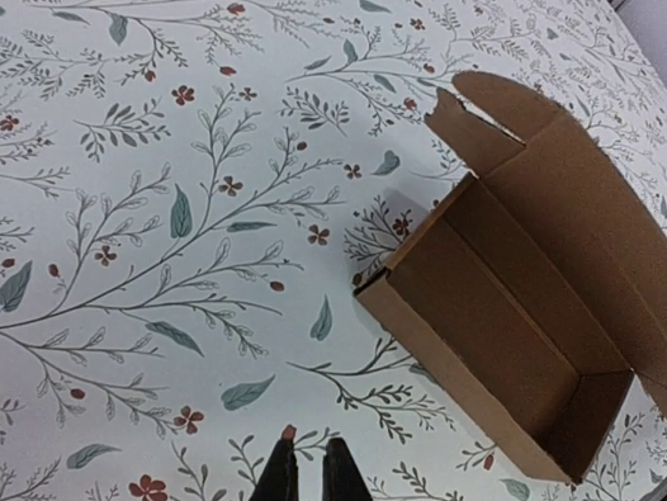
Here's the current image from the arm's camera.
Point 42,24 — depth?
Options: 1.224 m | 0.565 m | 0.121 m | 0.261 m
0.261 m
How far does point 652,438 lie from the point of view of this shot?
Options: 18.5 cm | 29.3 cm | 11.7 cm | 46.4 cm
29.3 cm
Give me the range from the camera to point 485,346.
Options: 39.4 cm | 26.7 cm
26.7 cm
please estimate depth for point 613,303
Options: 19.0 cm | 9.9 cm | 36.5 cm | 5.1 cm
19.0 cm
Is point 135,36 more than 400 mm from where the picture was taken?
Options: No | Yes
No
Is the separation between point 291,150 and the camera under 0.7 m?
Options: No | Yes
Yes
